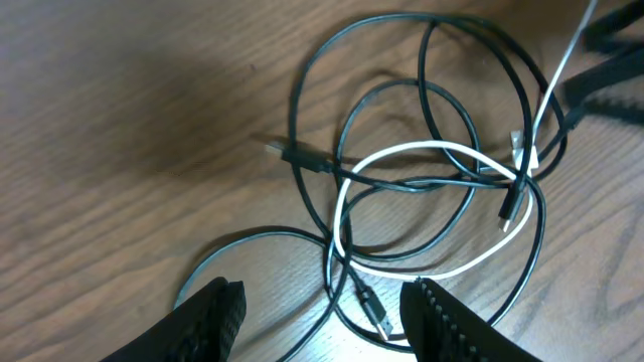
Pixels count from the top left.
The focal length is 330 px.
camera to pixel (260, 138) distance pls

About 0.233 m from the camera.

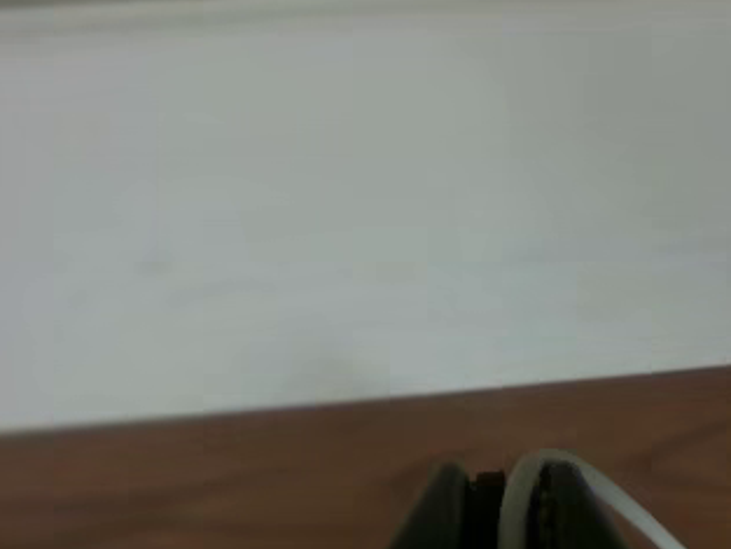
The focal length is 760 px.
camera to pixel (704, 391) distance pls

About 0.647 m from the camera.

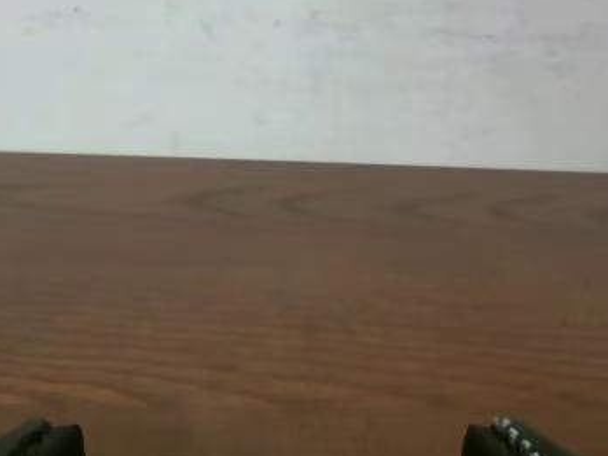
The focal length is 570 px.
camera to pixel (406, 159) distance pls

About 0.641 m from the camera.

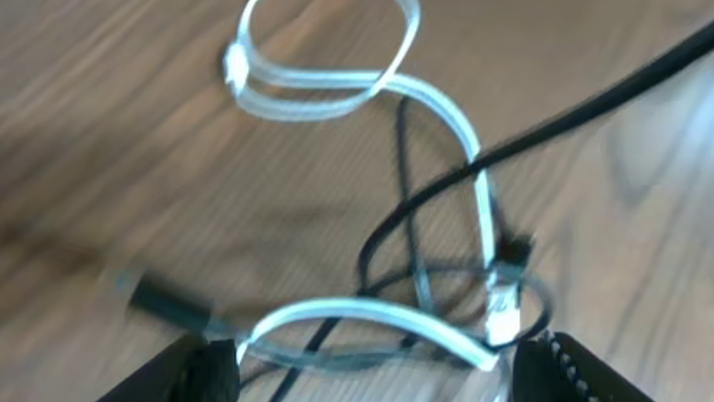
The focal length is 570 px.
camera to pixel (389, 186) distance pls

About 0.315 m from the camera.

